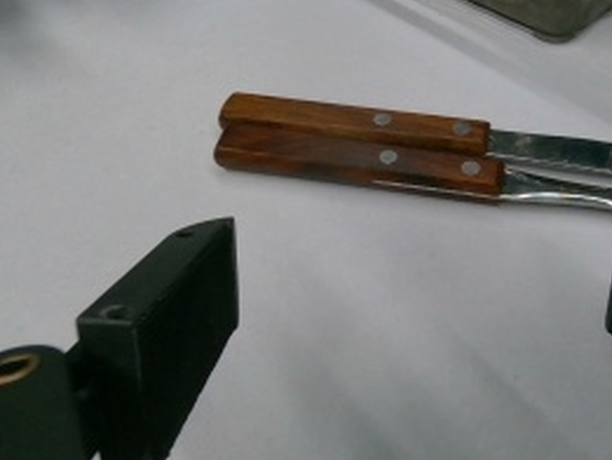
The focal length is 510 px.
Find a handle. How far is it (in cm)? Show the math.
Position in the image: (275, 151)
Endpoints: (218, 143), (501, 183)
Span in pixels = sqrt((501 - 218)**2 + (183 - 143)**2) = 286 px
Actual span ~ 9.5 cm
Distance from the camera = focal length * actual span / span in pixels = 510 * 9.5 / 286 = 16.9 cm
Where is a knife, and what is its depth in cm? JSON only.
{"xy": [423, 132], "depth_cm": 17.0}
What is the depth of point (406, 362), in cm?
13.1
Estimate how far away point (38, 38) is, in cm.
25.0
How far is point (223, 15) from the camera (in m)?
0.25
